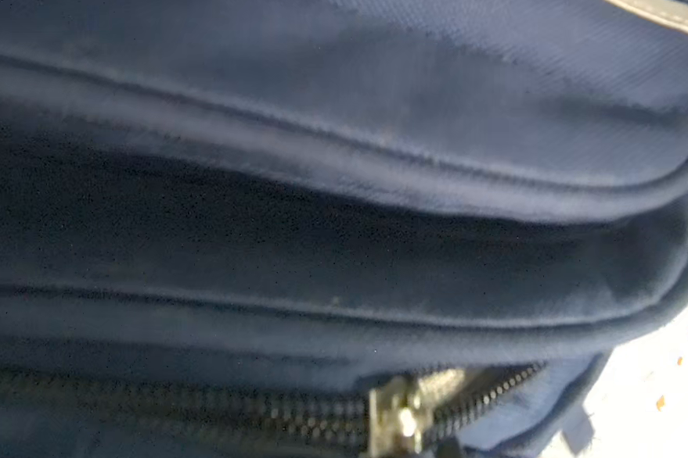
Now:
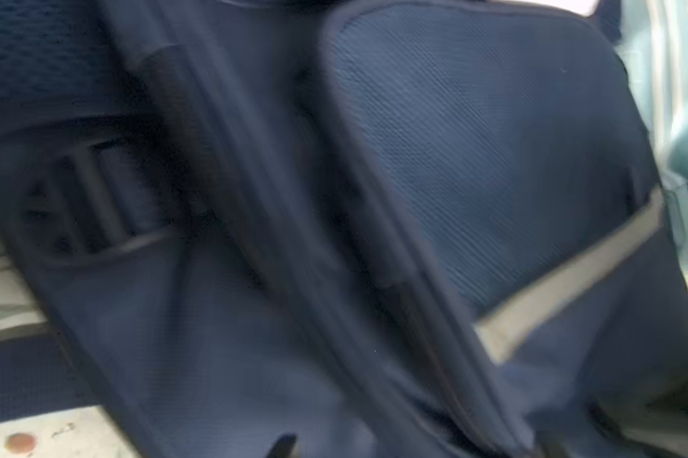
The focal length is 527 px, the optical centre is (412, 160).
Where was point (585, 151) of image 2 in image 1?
out of view
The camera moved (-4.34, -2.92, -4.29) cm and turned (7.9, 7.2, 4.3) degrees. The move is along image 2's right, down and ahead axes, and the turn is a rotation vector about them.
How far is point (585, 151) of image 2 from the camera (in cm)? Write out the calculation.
Match in image 1: out of view, so can't triangulate
Depth ≈ 21.6 cm
